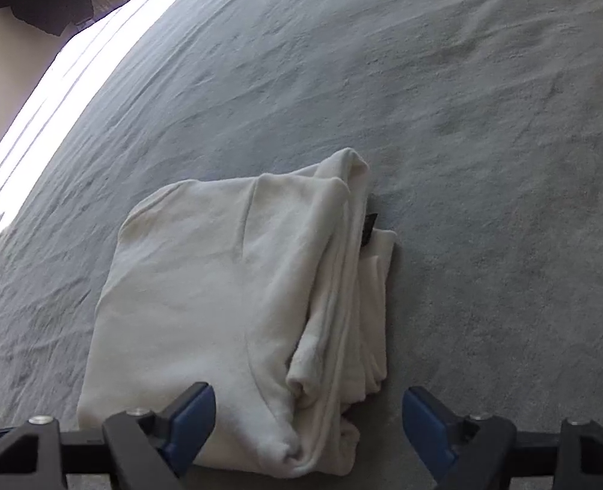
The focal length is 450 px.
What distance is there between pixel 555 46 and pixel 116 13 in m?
1.59

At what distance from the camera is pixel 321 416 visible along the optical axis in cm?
16.0

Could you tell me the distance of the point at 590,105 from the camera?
20.5cm

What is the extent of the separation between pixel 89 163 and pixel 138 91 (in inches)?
5.50

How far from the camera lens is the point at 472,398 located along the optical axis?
0.16 metres

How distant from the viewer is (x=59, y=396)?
31.9 cm

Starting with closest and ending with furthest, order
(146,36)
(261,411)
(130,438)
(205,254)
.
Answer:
(130,438) < (261,411) < (205,254) < (146,36)

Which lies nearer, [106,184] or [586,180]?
[586,180]

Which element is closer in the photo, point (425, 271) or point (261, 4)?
point (425, 271)

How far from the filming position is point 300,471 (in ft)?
0.48

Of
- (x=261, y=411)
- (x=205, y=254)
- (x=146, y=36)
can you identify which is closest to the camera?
(x=261, y=411)

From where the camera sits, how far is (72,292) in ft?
1.29

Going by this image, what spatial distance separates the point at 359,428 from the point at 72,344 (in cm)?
27.8

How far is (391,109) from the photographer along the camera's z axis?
11.48 inches

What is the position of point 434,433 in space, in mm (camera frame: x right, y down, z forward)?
(33, 47, 101)

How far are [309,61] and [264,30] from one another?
0.474 feet

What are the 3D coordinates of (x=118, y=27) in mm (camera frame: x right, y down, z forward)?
(-535, -652, 1130)

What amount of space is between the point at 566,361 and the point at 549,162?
106 mm

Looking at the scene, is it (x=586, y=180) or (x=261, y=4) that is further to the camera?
(x=261, y=4)

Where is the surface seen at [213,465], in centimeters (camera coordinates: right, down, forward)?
(-3.8, 9.3, 17.1)

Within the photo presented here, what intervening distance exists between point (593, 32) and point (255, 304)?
0.28m

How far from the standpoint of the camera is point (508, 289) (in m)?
0.18

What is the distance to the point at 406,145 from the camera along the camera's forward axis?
0.26 meters
